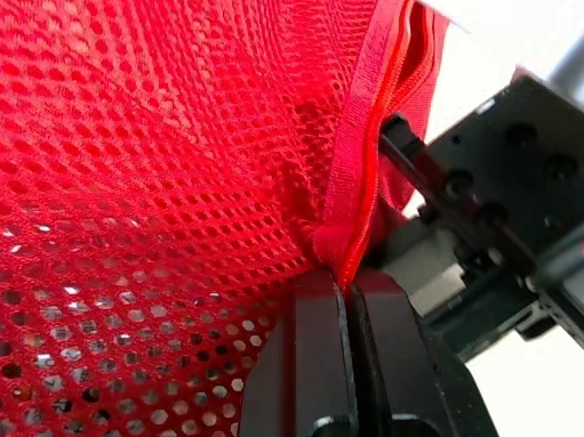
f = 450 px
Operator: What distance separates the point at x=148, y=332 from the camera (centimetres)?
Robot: That's 8.2 cm.
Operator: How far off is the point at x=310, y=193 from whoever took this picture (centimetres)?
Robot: It's about 11.7 cm away.
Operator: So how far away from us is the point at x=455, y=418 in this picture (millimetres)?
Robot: About 57 mm from the camera.
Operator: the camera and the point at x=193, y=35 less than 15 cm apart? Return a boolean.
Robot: true
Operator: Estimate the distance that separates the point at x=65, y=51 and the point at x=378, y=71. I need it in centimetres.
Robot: 7.1 cm
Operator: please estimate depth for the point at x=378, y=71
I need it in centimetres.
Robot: 11.1 cm, roughly.
